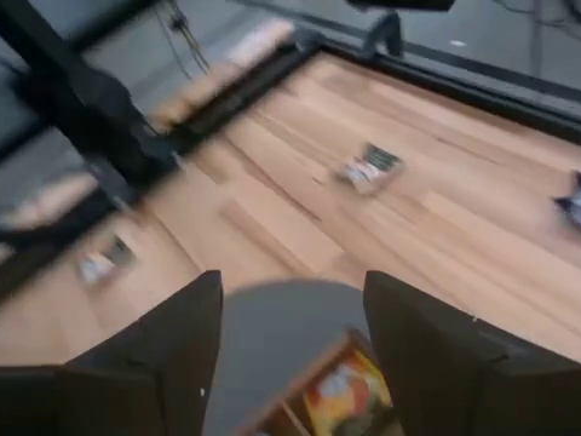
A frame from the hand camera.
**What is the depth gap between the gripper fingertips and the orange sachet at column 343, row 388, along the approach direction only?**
141 mm.

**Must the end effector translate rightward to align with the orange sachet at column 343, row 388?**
Yep.

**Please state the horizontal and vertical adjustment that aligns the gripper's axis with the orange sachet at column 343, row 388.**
Right by 53 mm, down by 171 mm.

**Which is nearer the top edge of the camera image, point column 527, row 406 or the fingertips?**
The fingertips.

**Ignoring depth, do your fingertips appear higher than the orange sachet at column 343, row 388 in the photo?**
Yep.

